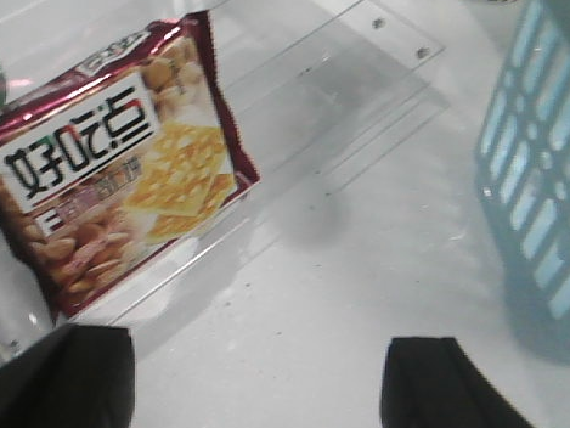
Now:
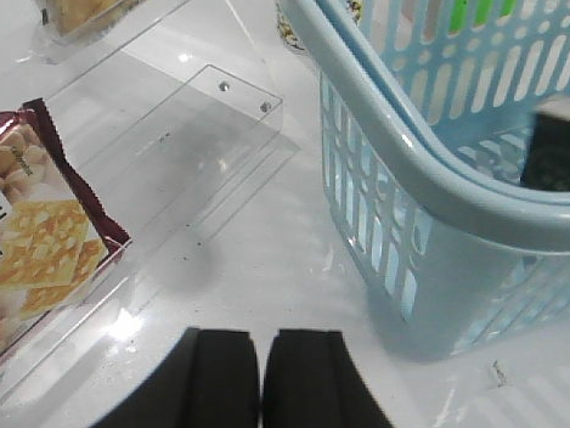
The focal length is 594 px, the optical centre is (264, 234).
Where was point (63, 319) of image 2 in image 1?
[183, 250]
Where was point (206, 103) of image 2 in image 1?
[352, 41]
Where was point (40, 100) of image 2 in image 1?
[205, 13]
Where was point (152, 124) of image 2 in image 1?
[291, 57]
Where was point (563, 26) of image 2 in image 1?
out of view
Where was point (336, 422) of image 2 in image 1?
on the gripper
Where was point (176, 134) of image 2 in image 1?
[316, 71]
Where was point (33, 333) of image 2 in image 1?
[154, 258]
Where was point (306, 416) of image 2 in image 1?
on the gripper
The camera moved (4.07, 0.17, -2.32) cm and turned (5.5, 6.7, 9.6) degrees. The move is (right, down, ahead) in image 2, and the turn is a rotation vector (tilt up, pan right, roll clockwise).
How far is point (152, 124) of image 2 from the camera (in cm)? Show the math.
In image 1: (291, 57)
Lens distortion: small
With the camera's turn undone = (291, 57) rotated by (-5.5, -6.7, -9.6) degrees = (197, 121)
Disparity in x = 197 - 152 = 45 px
Pixels from centre = 197 - 264 = -67 px
Depth = (focal length · move right - pixels from centre · move ahead) / disparity = (594 · 4.07 - (-67) · (-2.32)) / 45 = (2417.58 - 155.44) / 45 = 2262.14 / 45 = 50.3 cm
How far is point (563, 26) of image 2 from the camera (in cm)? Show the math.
In image 1: out of view, so can't triangulate
Depth by eye ≈ 43.2 cm
